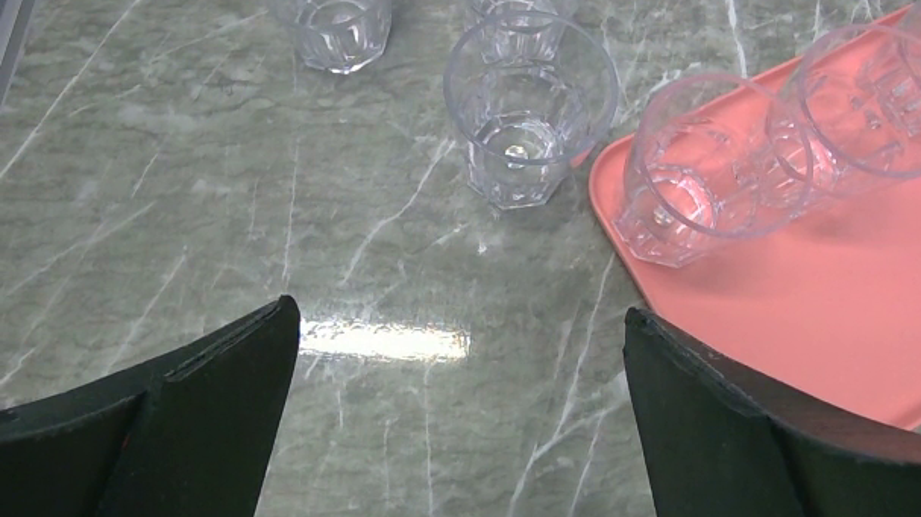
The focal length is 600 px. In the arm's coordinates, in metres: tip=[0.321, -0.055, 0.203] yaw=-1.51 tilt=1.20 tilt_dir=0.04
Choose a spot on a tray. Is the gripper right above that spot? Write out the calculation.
Tray: pixel (844, 305)
Spot straight below the gripper: (452, 386)
Offset right in the picture ≈ 0.229 m
Offset up in the picture ≈ 0.050 m
Picture right, in the arm's axes = (cos(yaw), sin(yaw)) = (cos(-1.51), sin(-1.51)) = (0.061, -0.998)
Picture up, in the arm's axes = (-sin(yaw), cos(yaw)) = (0.998, 0.061)
Move = offset right × picture right + offset up × picture up = 0.229 × (0.061, -0.998) + 0.050 × (0.998, 0.061) = (0.064, -0.225) m
New position = tip + move = (0.321, -0.055) + (0.064, -0.225) = (0.385, -0.280) m
Length of the move = √(0.064² + (-0.225)²) = 0.234 m
Lined up (within 0.02 m)? 0.234 ≥ 0.02, so no
